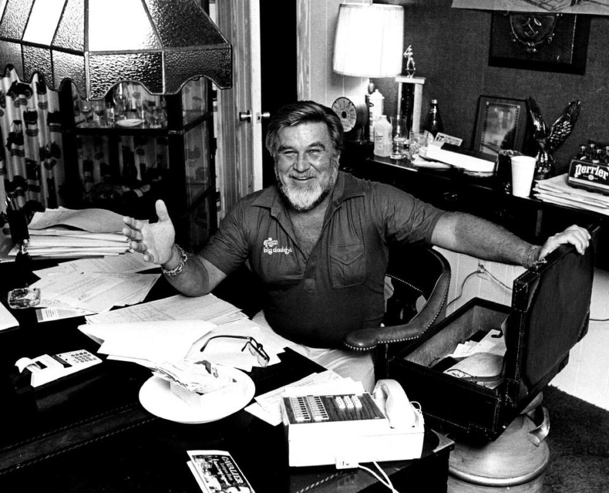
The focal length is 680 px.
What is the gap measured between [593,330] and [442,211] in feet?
3.66

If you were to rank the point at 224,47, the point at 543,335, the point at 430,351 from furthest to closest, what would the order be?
1. the point at 430,351
2. the point at 543,335
3. the point at 224,47

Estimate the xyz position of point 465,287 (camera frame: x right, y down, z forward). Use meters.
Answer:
(0.79, 0.20, 3.36)

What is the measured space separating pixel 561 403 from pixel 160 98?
7.68 ft

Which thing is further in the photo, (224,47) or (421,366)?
(421,366)

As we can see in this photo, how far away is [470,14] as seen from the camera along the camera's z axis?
306 centimetres

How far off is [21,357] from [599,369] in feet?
7.61

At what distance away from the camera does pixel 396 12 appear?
3.22m

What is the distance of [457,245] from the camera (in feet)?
7.32

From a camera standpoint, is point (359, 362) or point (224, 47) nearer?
point (224, 47)

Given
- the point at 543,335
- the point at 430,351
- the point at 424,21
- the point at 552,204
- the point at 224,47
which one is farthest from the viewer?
the point at 424,21

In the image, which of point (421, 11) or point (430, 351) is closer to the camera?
point (430, 351)

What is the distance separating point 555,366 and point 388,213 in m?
0.71

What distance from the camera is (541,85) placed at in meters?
2.88

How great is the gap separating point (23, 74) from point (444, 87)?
89.9 inches

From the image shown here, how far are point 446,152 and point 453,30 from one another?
599 millimetres

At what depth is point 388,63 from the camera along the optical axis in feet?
10.6

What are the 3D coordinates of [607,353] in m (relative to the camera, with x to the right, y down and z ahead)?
(1.28, 0.45, 2.90)

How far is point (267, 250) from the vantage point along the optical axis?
228 centimetres

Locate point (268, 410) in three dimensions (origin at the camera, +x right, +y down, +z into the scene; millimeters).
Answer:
(-80, 370, 1549)

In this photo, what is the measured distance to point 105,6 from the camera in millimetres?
1227

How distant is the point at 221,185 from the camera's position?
14.1 ft

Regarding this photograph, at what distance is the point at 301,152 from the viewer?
2312 mm
